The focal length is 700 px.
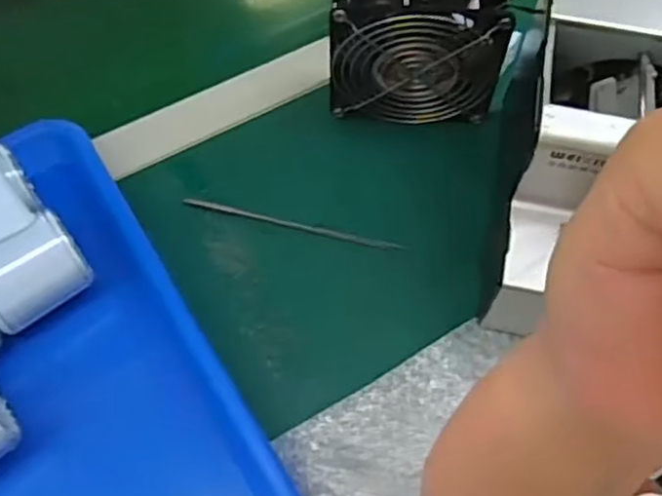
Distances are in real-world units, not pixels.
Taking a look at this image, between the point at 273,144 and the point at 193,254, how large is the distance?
111mm

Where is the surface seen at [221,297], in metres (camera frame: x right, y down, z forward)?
(-0.070, 0.030, 0.464)

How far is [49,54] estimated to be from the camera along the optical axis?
76.9 cm

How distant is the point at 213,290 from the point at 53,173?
141mm

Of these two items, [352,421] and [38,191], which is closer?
[352,421]

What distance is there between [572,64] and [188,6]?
0.550 metres

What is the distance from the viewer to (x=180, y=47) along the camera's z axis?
32.55 inches

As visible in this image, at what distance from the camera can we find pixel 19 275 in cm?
42.0

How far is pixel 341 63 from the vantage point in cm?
46.8

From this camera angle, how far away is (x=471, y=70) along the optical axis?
0.471 m

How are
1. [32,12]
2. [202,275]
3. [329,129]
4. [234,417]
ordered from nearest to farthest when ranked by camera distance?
[234,417] → [202,275] → [329,129] → [32,12]

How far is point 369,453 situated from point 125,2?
60.1 centimetres

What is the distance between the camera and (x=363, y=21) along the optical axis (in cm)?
43.4

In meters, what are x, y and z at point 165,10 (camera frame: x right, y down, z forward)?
(-0.195, -0.282, 0.809)

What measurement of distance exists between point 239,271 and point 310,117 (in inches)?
5.33

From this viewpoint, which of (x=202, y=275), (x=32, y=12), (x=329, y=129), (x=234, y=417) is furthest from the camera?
(x=32, y=12)

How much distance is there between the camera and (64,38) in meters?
0.773

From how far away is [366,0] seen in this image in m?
0.434

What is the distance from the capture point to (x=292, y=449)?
0.425 meters

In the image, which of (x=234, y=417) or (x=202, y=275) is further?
(x=202, y=275)

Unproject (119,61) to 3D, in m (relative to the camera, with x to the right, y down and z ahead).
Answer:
(-0.244, -0.216, 0.800)

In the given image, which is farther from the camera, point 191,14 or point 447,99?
point 191,14

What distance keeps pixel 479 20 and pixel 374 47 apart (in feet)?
0.229
